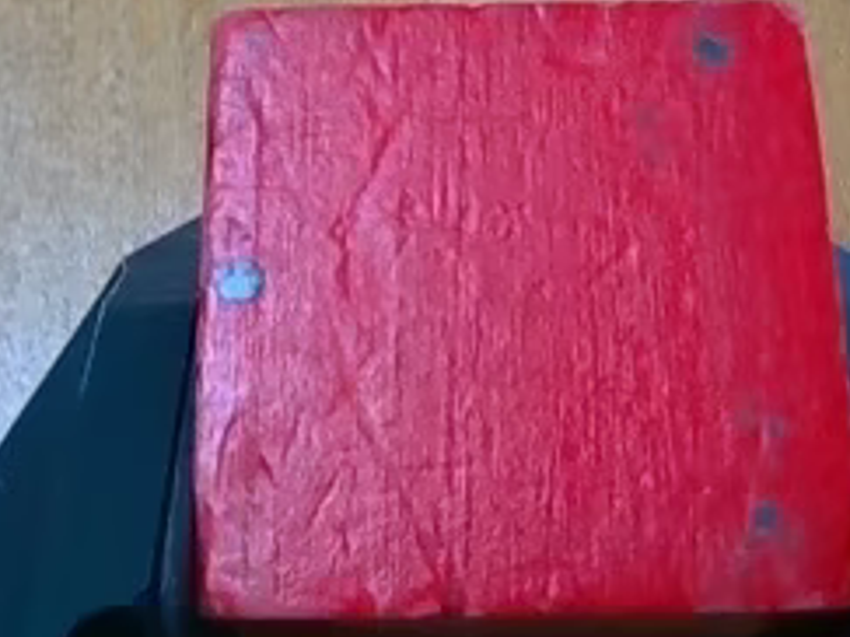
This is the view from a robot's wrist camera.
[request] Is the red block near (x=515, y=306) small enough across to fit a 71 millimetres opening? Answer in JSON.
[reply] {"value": true}
